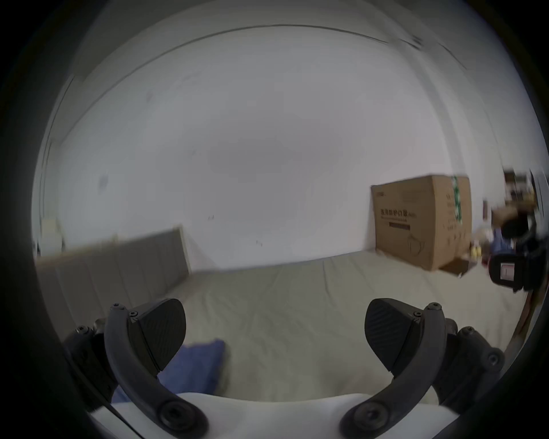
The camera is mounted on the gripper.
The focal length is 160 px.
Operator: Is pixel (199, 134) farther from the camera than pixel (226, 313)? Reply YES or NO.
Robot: YES.
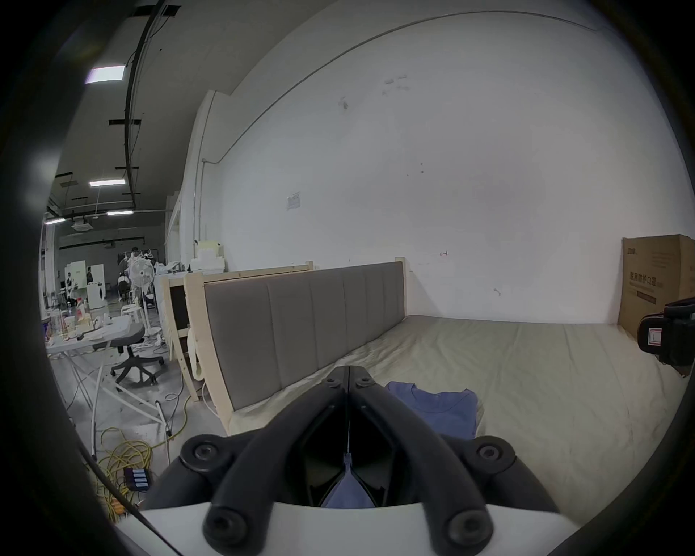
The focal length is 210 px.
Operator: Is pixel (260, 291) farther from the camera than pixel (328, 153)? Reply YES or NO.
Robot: NO.
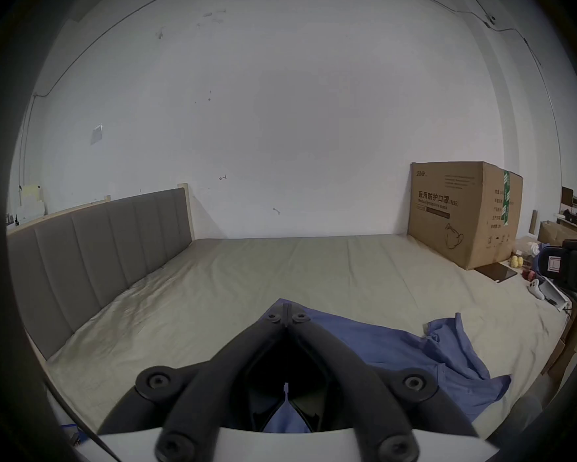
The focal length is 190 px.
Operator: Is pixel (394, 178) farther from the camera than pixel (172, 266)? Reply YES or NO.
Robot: YES.
